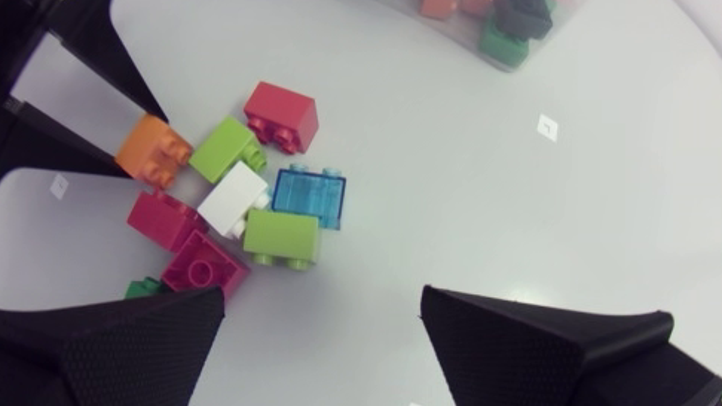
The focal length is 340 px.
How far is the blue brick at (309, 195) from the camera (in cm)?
15.0
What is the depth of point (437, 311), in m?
0.10
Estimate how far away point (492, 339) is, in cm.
6.6
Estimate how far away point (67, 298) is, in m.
0.17
